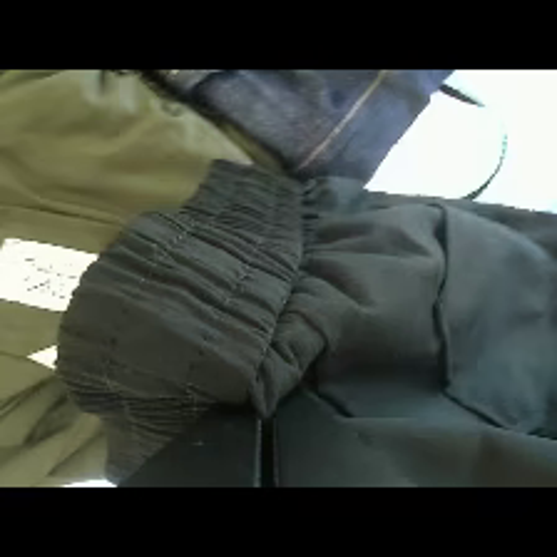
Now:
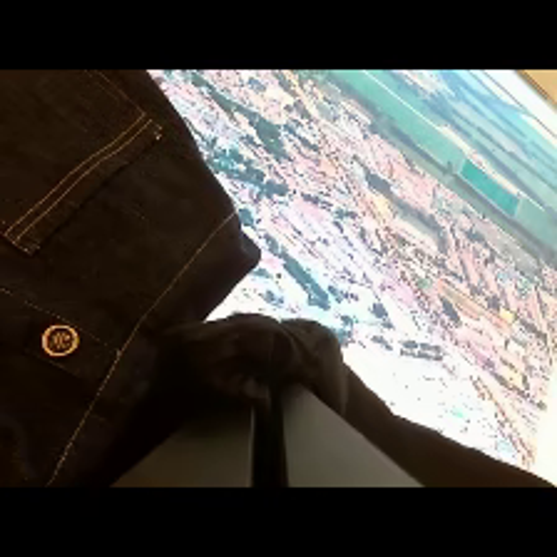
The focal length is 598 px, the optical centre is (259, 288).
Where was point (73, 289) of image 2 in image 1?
out of view
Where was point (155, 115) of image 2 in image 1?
out of view
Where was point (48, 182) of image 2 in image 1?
out of view
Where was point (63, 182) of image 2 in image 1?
out of view
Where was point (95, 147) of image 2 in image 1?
out of view
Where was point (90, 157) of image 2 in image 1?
out of view
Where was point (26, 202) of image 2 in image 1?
out of view
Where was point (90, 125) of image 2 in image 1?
out of view
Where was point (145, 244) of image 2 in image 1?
out of view
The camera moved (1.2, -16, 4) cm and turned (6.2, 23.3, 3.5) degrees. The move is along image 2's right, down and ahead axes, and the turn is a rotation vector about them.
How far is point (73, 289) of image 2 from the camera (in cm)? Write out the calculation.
Same point in image 1: out of view, so can't triangulate
Depth: about 35.8 cm
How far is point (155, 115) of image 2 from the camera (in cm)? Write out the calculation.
Same point in image 1: out of view, so can't triangulate
Depth: about 42.3 cm
